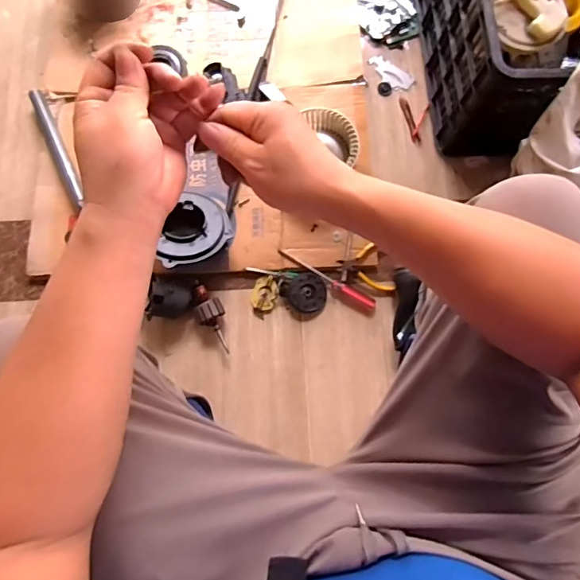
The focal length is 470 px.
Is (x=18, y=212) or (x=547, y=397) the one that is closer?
(x=547, y=397)

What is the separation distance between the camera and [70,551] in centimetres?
31.3

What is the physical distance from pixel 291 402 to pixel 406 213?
0.564m

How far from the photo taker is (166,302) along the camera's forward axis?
2.517 ft

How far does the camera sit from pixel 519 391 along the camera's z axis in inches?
16.19

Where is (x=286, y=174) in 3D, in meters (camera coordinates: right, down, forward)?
(-0.002, -0.085, 0.330)

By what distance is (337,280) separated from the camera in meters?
0.844

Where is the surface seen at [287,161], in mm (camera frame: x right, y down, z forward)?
(-1, -94, 327)

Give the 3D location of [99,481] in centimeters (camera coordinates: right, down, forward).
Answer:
(-12.7, 12.5, 33.3)

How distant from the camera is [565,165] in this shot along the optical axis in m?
0.666

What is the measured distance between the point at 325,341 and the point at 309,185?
1.786 feet

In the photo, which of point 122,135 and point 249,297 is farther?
point 249,297

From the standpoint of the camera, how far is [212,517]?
424 millimetres

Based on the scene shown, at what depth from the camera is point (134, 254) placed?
1.066ft

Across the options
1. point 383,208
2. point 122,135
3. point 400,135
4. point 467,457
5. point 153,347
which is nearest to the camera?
point 122,135

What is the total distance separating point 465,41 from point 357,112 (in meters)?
0.223

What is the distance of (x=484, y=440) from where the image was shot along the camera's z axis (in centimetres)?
43.7

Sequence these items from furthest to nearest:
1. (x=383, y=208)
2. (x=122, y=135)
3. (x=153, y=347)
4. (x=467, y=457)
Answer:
(x=153, y=347)
(x=467, y=457)
(x=383, y=208)
(x=122, y=135)

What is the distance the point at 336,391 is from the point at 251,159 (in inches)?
23.27

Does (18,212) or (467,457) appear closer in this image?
(467,457)

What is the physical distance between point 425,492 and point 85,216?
0.384m

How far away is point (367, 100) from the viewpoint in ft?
2.992

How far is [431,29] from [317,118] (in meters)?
0.318
